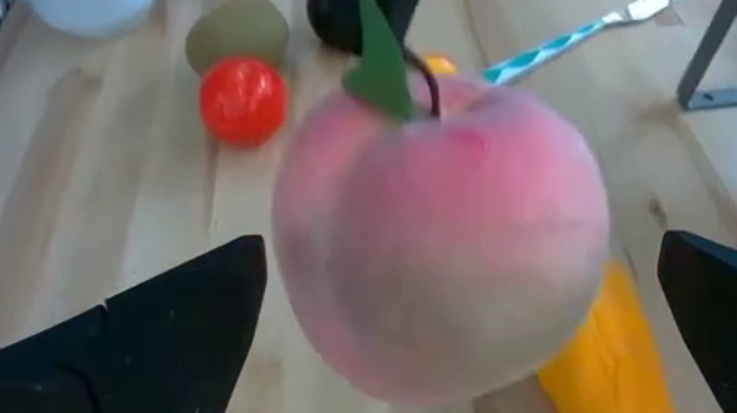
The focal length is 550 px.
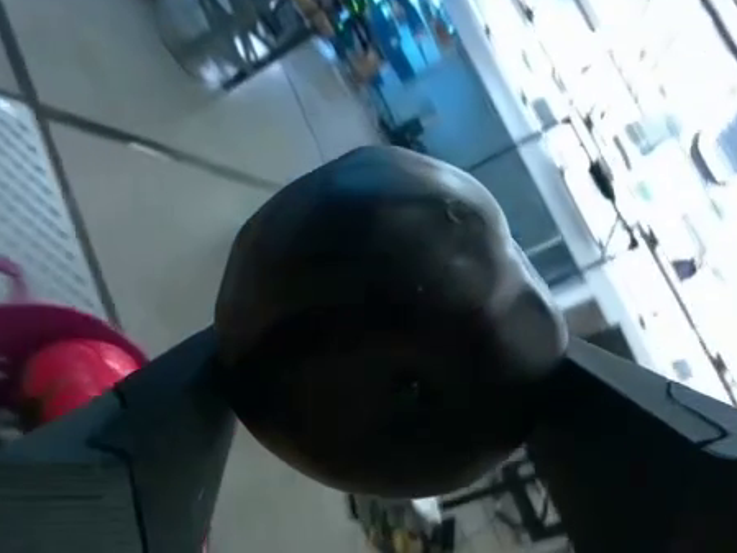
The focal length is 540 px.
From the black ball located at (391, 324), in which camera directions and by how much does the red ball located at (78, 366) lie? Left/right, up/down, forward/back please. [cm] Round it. Left by 11 cm / down by 4 cm / forward by 14 cm
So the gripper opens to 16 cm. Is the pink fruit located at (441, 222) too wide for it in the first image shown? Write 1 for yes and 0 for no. 0
